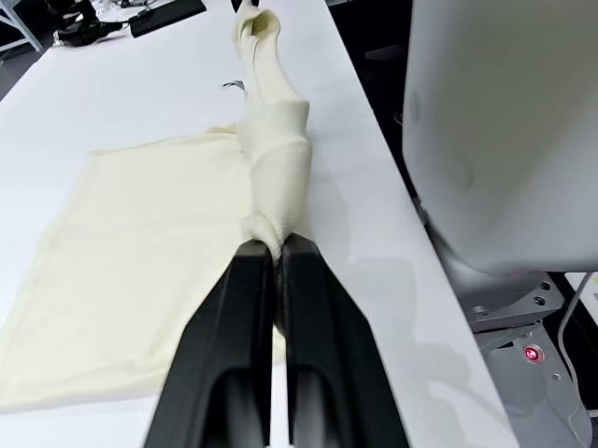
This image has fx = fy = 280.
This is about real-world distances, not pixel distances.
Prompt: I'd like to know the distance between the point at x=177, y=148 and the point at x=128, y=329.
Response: 239 mm

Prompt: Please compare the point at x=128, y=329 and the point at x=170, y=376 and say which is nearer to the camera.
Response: the point at x=170, y=376

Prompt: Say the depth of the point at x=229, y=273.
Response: 69 mm

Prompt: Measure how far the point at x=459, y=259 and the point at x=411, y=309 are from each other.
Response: 60 mm

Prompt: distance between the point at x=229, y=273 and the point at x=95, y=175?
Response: 407 mm

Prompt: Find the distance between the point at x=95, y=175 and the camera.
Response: 377 mm

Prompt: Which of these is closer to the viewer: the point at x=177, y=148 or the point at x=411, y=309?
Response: the point at x=411, y=309

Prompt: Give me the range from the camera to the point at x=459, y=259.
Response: 234 mm

